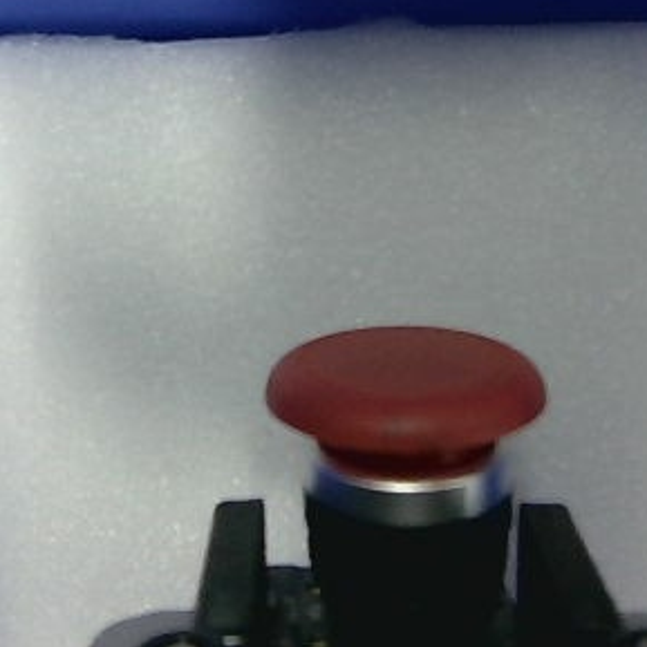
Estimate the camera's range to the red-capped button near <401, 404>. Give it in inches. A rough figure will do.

6 inches

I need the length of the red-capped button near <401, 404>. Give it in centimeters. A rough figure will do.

4 centimeters

